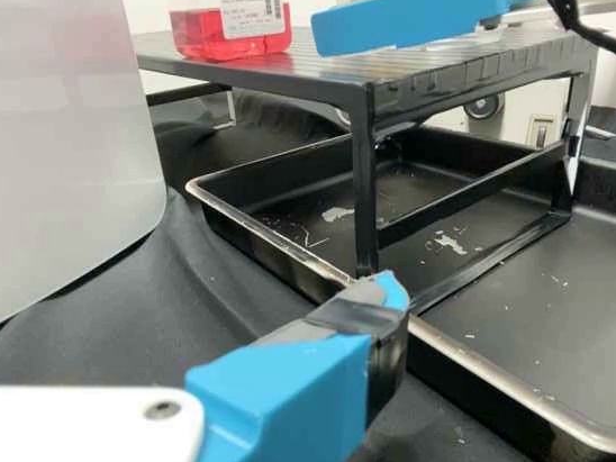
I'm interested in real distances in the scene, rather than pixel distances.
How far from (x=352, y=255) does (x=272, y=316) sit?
97 mm

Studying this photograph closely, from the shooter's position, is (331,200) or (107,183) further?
(331,200)

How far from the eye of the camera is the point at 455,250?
397mm

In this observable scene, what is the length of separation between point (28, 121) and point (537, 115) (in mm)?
476

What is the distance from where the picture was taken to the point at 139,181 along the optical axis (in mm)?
429

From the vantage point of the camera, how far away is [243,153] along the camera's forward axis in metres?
0.692

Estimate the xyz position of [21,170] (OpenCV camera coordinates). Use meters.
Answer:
(-0.191, -0.041, 0.344)

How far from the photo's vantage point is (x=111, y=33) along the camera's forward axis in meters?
0.383

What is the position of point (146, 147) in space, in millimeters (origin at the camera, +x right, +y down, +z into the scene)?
(-136, -70, 429)

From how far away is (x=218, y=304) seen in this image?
0.328 m

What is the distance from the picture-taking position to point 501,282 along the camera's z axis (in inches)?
13.91

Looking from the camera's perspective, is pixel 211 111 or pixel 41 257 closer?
pixel 41 257

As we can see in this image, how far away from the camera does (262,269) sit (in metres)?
0.392

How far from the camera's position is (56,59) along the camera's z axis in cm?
35.1

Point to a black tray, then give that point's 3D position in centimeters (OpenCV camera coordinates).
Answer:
(543, 331), at (14.3, 6.1, 30.6)

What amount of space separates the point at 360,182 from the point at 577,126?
9.39 inches

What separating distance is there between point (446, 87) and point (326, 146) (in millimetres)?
265
